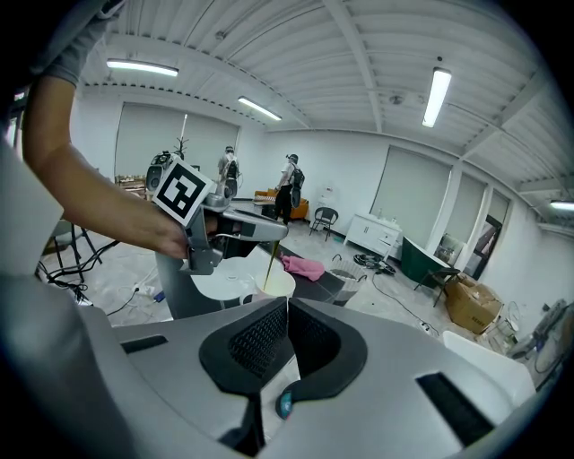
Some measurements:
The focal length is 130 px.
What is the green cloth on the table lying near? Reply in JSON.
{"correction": "The cloth is pink, not green.", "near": "a white container with a stick in it"}
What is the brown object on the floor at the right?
It is a cardboard box.
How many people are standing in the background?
Two people
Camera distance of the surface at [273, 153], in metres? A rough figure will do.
~4.3 metres
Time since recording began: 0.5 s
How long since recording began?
0.5 s
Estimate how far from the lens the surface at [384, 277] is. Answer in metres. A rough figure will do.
~2.0 metres
